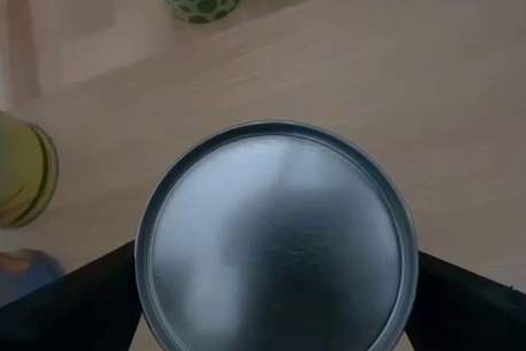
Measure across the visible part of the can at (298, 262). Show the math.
Physical size: about 6.7 cm
Edges: (135, 262), (418, 262)
Size in the image = 418 - 135 = 283 px
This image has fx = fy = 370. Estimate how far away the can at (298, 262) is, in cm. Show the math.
Distance = focal length * physical size / size in the image = 370 * 6.7 / 283 = 8.8 cm
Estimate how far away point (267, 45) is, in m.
0.200
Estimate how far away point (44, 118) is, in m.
0.222
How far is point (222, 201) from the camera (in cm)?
9.4
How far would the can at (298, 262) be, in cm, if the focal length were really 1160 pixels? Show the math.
Distance = focal length * physical size / size in the image = 1160 * 6.7 / 283 = 27.5 cm
